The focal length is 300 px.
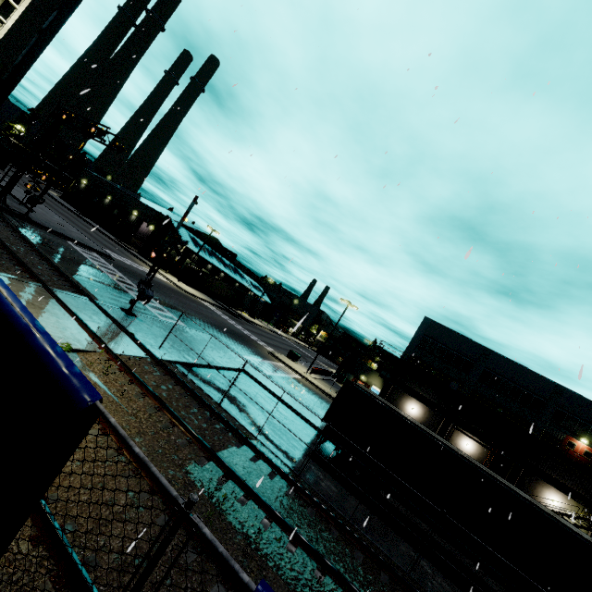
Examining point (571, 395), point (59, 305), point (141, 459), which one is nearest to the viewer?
point (141, 459)

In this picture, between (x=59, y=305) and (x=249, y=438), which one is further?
(x=59, y=305)

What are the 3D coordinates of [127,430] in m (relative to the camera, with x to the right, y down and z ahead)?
(-4.15, 3.31, 7.27)

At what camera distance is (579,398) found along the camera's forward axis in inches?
1329

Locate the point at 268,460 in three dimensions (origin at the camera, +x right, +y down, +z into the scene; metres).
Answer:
(-0.89, 5.37, 9.68)

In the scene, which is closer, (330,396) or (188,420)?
(188,420)

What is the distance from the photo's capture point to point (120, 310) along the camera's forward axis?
15.8 m

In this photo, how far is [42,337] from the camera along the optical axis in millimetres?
2795

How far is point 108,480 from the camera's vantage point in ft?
18.4

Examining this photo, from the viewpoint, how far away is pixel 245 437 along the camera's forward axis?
10.1 m

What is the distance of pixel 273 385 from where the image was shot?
20391 millimetres

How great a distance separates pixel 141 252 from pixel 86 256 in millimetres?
26922

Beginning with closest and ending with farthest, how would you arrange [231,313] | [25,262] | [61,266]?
[25,262]
[61,266]
[231,313]

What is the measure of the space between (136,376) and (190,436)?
2.82 meters

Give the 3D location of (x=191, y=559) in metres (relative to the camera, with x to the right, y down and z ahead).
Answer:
(-1.81, 4.54, 5.10)

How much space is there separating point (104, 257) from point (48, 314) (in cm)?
2177

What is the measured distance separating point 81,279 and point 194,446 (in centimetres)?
1475

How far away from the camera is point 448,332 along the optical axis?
131 ft

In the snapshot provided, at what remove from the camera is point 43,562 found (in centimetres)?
386

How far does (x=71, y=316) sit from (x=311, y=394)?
794 inches

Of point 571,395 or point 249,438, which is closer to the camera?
point 249,438

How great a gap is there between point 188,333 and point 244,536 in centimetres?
1486

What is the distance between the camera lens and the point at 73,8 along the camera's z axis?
20.9 ft
